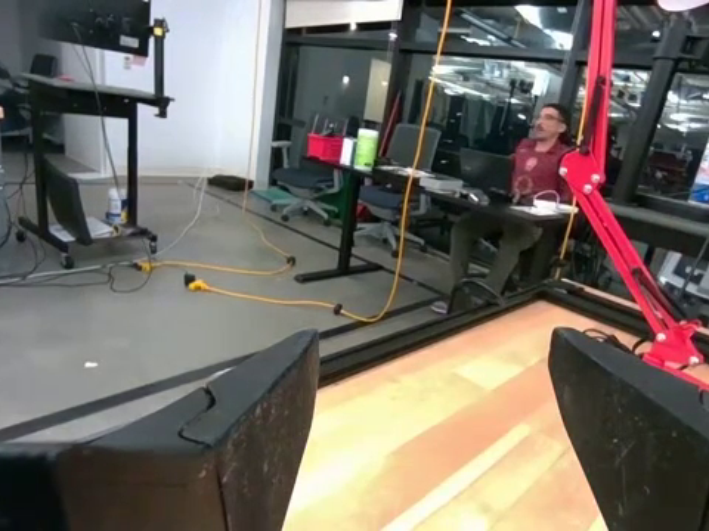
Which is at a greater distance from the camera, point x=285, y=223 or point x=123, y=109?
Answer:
point x=285, y=223
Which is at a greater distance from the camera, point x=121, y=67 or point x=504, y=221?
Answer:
point x=121, y=67
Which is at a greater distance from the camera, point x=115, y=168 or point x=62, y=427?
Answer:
point x=115, y=168
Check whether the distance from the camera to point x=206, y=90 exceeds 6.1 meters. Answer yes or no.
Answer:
no
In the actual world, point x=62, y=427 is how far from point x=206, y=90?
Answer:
around 3.50 meters
